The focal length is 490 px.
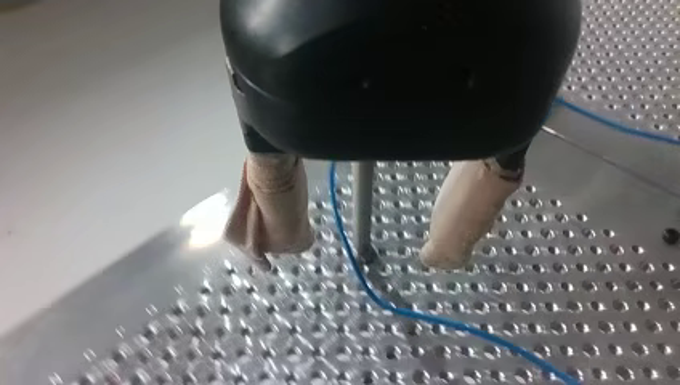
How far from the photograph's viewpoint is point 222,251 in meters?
0.327

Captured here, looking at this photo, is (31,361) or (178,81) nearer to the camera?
(31,361)

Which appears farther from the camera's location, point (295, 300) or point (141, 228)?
point (141, 228)

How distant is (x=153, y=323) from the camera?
0.958ft

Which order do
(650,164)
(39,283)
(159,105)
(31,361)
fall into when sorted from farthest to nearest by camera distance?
(159,105) > (650,164) > (39,283) > (31,361)

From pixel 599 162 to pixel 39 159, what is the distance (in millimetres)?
441

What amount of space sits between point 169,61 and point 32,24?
7.22 inches

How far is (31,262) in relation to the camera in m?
0.322

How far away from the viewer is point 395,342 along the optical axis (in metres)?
0.283

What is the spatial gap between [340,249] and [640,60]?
0.373 meters

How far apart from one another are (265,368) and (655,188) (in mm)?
307

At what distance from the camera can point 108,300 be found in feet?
0.991

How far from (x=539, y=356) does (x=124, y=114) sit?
0.375m

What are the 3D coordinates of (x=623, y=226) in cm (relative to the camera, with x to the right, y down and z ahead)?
(19.2, 1.3, 33.9)

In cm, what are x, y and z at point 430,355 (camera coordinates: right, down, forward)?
(4.8, 8.4, 27.8)

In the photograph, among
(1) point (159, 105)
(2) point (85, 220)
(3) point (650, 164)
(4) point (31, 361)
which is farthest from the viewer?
(1) point (159, 105)

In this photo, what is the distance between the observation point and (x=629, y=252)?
1.063 ft

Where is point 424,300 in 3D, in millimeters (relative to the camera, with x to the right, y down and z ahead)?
(49, 58, 301)

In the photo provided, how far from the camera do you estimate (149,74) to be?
1.529ft

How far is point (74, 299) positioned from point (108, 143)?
149 millimetres

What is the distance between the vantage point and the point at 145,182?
371mm

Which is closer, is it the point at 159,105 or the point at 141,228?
the point at 141,228

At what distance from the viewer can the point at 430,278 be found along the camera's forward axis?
31.2 centimetres
